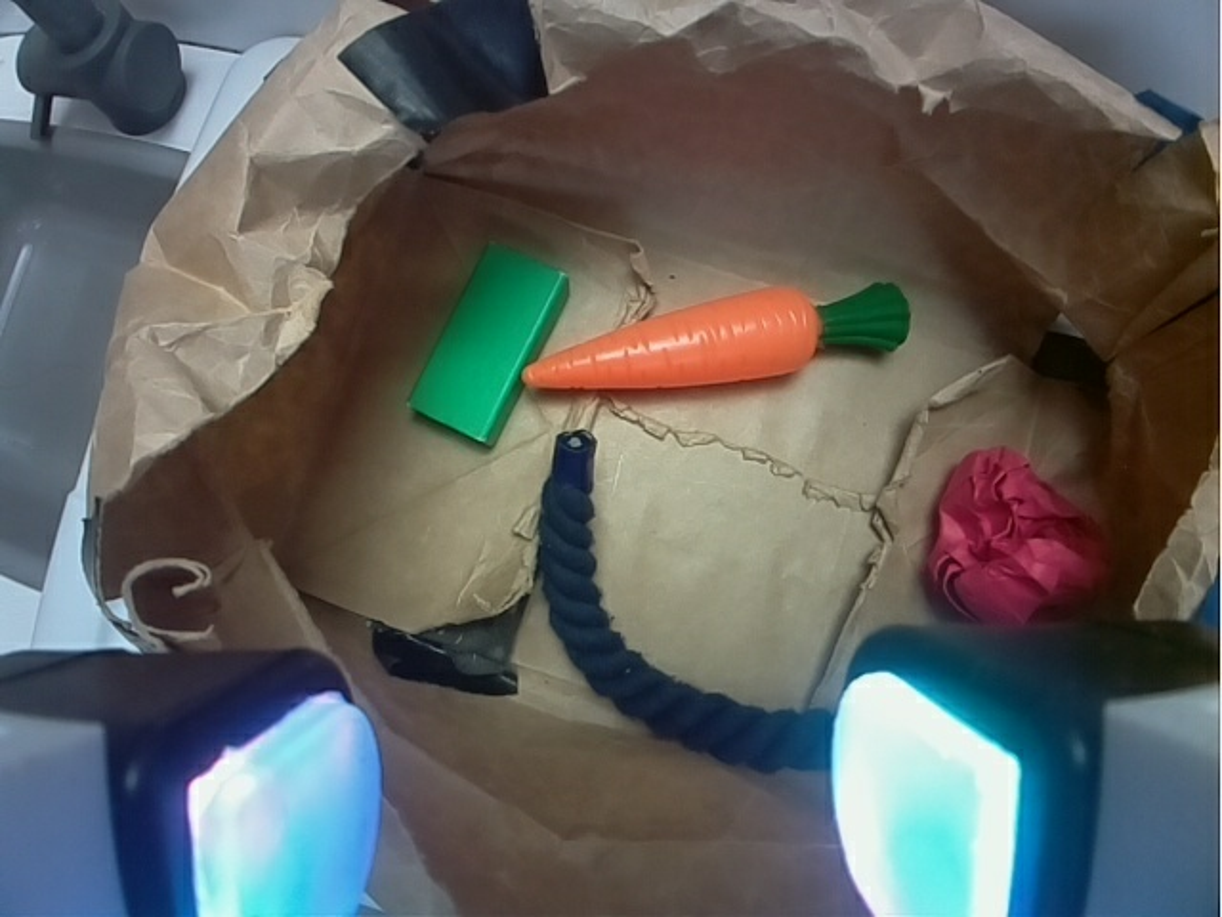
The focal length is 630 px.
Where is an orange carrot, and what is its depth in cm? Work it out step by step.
Pixel: (699, 341)
Edge pixels: (705, 302), (725, 383)
Size in the image = sqrt((725 - 705)^2 + (383 - 302)^2) = 83 px
True size: about 2.7 cm
Distance = focal length * true size / size in the image = 630 * 2.7 / 83 = 20.5 cm
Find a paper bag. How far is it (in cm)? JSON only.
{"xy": [249, 287], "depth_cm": 12.0}
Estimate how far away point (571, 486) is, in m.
0.199
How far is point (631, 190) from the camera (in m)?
0.221
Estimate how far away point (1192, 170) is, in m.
0.124
